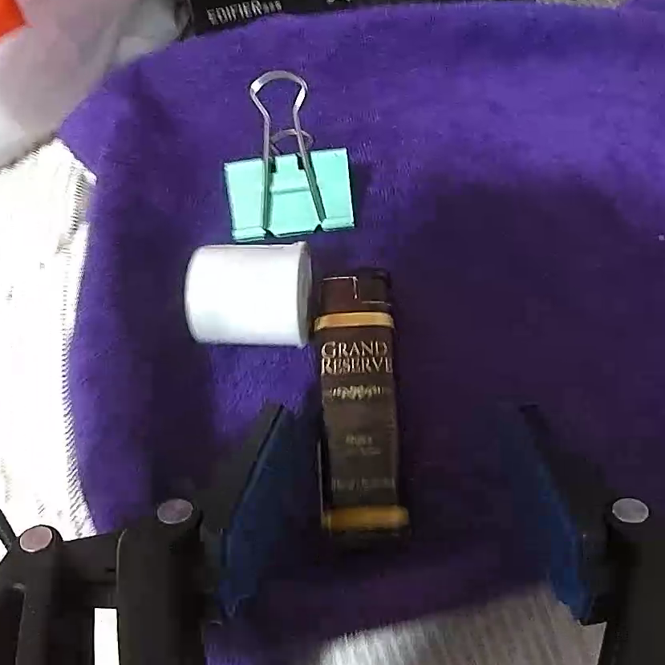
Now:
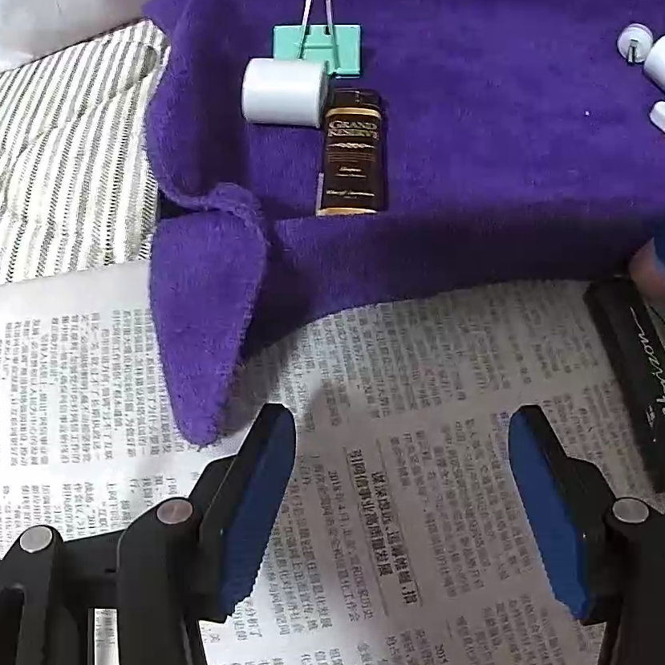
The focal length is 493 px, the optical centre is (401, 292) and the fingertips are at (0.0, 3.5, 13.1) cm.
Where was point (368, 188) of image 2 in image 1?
[386, 471]
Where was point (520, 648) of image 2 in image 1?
out of view
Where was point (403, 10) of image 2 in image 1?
[406, 91]
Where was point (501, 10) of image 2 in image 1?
[535, 70]
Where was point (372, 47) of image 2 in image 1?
[368, 163]
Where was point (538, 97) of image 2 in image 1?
[598, 225]
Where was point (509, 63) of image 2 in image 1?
[555, 162]
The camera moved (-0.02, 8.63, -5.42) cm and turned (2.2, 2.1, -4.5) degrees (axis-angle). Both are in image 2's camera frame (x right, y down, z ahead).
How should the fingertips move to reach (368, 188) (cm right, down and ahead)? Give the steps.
In image 1: (386, 471)
Lens distortion: small
Corrected for the turn = (386, 471) rotated by (-2.2, -2.1, 4.5) degrees = (353, 491)
Shift in y = 491 - 188 = 303 px
Pixels from centre = 491 - 292 = 199 px
Depth = (focal length · move down - pixels from centre · move ahead) / shift = (493 · 8.63 - 199 · (-5.42)) / 303 = (4254.59 - (-1078.58)) / 303 = 5333.17 / 303 = 17.6 cm
Right of the camera = (x - centre x) · depth / focal length = (368 - 401) · 17.6 / 493 = -1.2 cm
Down from the camera = (y - centre y) · depth / focal length = (188 - 292) · 17.6 / 493 = -3.7 cm
From the fingertips = (right, down, depth) - fingertips = (-1.2, -3.7, 17.6) - (0.0, 3.5, 13.1) = (-1.2, -7.2, 4.5) cm
Between the fingers? no
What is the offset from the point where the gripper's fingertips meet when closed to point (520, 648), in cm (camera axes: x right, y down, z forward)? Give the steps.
In image 1: out of view, so can't triangulate
Depth ≈ 11.1 cm
Right of the camera ≈ 3.4 cm
Down from the camera ≈ 10.2 cm
From the fingertips = (right, down, depth) - fingertips = (3.4, 10.2, 11.1) - (0.0, 3.5, 13.1) = (3.4, 6.7, -2.0) cm
Between the fingers? no
